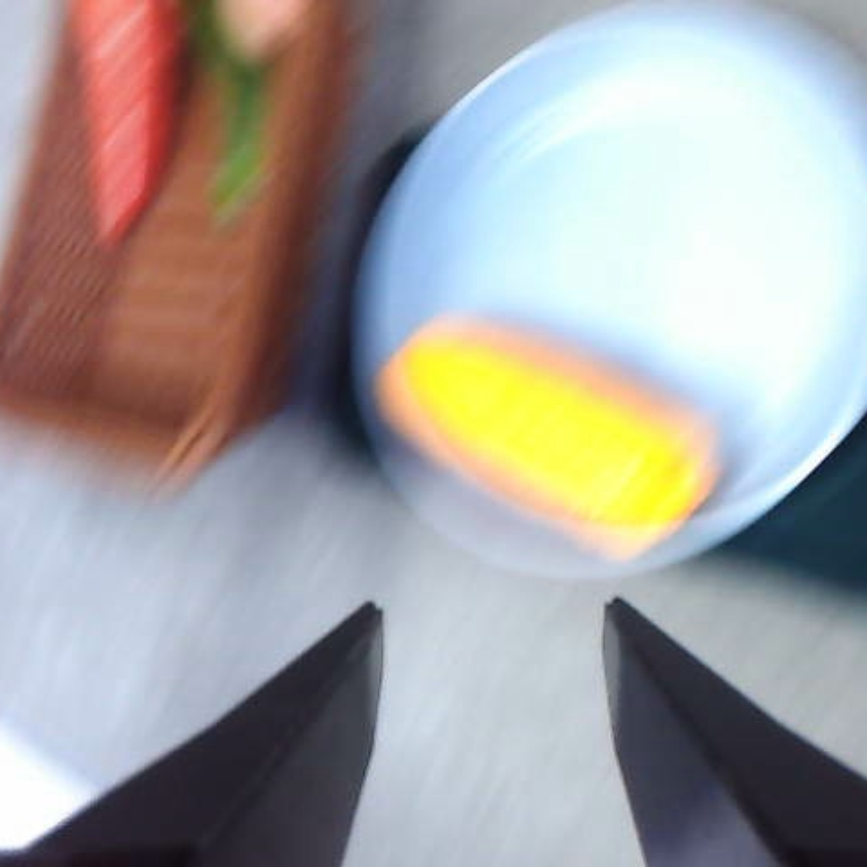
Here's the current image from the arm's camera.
**Question:** Relative to the gripper, how far over to the left or right is the basket at pixel (x=152, y=289)? Round it. Tell me briefly.
**Answer:** Around 0.18 m left.

**Question:** What's the along-axis gap between the gripper tips and the basket at pixel (x=152, y=289)? Round it. Tell me briefly.
**Answer:** 0.34 m along the approach axis.

